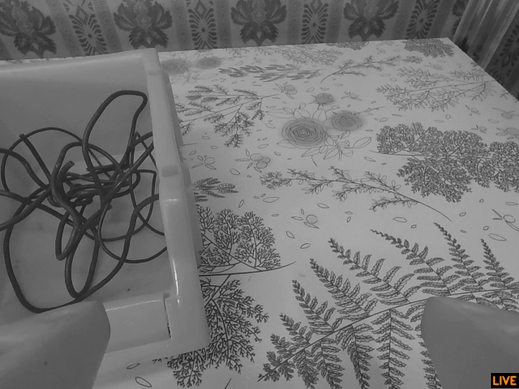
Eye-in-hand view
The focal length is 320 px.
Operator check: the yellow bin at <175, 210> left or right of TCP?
left

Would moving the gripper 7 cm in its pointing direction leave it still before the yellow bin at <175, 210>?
No.

